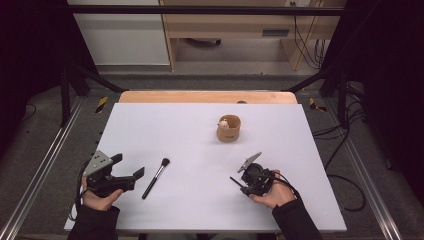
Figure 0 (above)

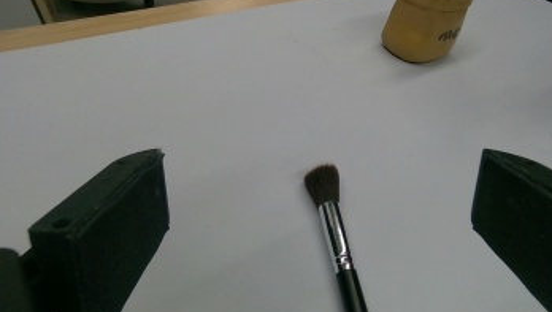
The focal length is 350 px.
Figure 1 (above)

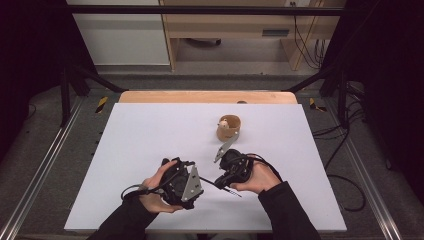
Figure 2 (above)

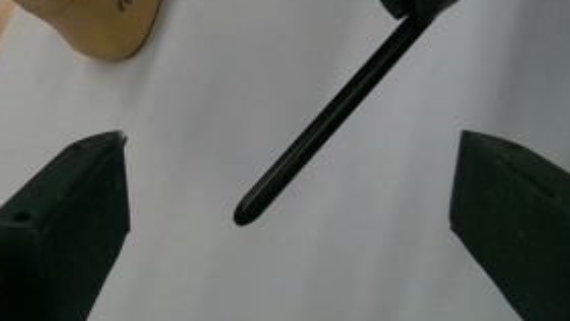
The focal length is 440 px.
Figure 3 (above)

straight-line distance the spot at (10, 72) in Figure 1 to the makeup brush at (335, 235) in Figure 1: 33.1 cm
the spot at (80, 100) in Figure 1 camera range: 29.9 cm
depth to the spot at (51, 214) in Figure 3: 6.6 cm
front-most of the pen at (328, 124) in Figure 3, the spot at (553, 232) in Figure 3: the spot at (553, 232) in Figure 3
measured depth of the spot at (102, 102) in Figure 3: 30.0 cm
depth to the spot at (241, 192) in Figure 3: 23.4 cm
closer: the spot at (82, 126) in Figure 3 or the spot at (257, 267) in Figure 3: the spot at (257, 267) in Figure 3
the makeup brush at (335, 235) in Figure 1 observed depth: 21.1 cm
